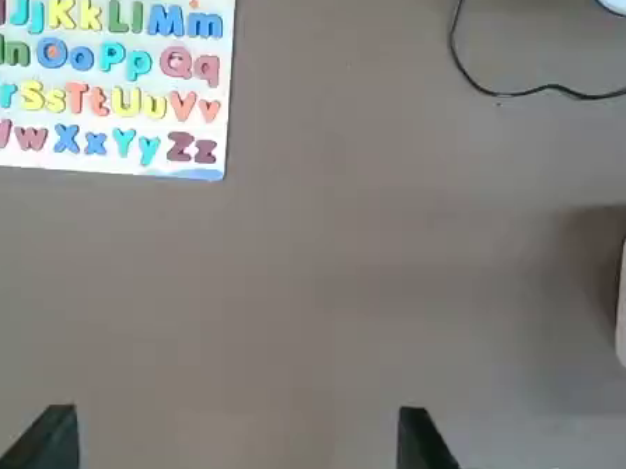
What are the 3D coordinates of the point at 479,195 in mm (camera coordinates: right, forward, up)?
(189, 636, 45)

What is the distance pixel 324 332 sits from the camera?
2.129ft

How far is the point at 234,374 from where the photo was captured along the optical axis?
0.650 m

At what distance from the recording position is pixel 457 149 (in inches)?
24.69

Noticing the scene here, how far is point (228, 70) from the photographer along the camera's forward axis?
1.959 feet

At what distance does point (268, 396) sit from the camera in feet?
2.155

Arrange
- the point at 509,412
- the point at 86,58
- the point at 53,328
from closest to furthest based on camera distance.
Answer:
the point at 86,58, the point at 53,328, the point at 509,412

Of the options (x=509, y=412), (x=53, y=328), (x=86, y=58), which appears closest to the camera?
(x=86, y=58)

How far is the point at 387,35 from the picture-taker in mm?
604

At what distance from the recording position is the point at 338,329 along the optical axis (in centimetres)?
65.0

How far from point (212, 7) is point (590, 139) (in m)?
0.446

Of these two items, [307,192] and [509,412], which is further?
[509,412]

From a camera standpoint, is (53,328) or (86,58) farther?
(53,328)

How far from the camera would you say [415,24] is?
23.77 inches

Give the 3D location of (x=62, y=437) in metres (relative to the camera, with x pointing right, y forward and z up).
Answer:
(-0.061, 0.126, -0.049)

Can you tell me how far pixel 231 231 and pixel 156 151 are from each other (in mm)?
125

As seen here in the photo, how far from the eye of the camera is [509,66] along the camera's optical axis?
61.7cm

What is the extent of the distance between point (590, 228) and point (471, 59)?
23.9 cm

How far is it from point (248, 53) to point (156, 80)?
0.107 meters

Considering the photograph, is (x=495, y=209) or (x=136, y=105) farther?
(x=495, y=209)

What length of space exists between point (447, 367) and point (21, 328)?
51.5 centimetres

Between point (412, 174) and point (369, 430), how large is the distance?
0.315 m

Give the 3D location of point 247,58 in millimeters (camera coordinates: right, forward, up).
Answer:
(-73, 597, 195)
